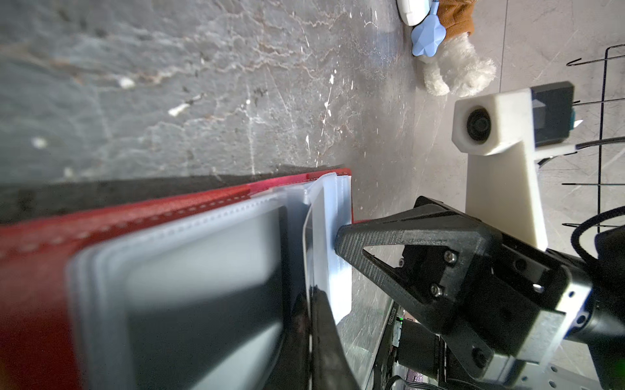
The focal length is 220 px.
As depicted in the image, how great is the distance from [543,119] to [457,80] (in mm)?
364

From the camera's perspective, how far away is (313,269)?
107mm

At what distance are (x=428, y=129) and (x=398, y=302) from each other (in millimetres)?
561

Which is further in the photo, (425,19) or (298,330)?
(425,19)

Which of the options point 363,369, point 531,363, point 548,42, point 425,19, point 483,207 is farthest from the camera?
point 548,42

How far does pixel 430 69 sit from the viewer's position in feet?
1.581

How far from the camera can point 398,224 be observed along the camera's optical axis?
132mm

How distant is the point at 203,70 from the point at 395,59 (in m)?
0.317

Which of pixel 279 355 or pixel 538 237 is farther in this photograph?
pixel 538 237

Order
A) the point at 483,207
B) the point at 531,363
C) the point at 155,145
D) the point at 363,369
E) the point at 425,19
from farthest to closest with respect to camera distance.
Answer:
the point at 425,19 > the point at 363,369 > the point at 483,207 > the point at 531,363 > the point at 155,145

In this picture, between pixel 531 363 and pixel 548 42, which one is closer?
pixel 531 363

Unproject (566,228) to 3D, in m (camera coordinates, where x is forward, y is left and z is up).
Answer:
(0.465, -0.543, -0.088)

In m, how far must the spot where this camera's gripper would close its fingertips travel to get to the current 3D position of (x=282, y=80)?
0.095

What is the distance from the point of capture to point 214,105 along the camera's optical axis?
6.9 centimetres

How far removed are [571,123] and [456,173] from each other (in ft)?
1.685

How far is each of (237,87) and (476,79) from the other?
1.548 feet

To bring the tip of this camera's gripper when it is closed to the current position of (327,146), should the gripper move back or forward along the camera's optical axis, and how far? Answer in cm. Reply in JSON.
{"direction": "forward", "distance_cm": 4.5}

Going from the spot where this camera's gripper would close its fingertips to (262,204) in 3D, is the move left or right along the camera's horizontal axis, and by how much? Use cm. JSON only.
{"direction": "left", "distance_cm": 1.7}

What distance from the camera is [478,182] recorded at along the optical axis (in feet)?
0.481

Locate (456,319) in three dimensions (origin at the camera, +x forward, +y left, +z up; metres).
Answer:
(0.127, -0.084, -0.073)

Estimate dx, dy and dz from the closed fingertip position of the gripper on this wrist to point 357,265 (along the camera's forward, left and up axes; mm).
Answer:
(40, -29, 5)

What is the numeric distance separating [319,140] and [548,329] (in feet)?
0.455

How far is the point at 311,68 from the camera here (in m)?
0.118

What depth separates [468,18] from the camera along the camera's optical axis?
1.299 ft

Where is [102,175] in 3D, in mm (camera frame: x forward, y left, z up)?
(47, 45, 2)

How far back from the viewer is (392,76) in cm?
29.4

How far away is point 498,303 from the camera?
0.114 metres
